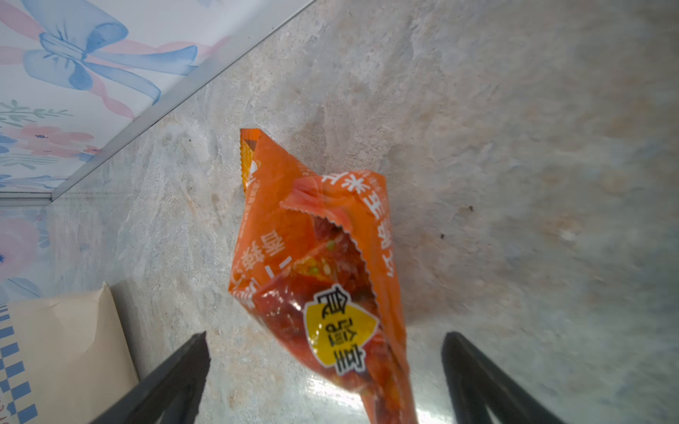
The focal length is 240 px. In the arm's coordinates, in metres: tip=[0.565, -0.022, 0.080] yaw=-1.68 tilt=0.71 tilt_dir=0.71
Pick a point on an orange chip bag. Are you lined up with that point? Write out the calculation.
Orange chip bag: pixel (323, 264)
Where the gripper would land if it went straight down: (318, 347)
Offset right in the image ≈ 0.009 m
Offset up in the image ≈ 0.034 m
Image right, in the arm's axes = (cos(yaw), sin(yaw)) = (cos(-1.68), sin(-1.68)) = (-0.109, -0.994)
Image up, in the arm's axes = (-sin(yaw), cos(yaw)) = (0.994, -0.109)
Move = offset right × image right + offset up × image up = 0.009 × (-0.109, -0.994) + 0.034 × (0.994, -0.109) = (0.033, -0.013) m
Target = tip + move = (0.565, -0.022) + (0.033, -0.013) = (0.598, -0.035) m
Distance to move = √(0.033² + (-0.013)²) = 0.035 m
Lined up (within 0.02 m)? 0.035 ≥ 0.02, so no
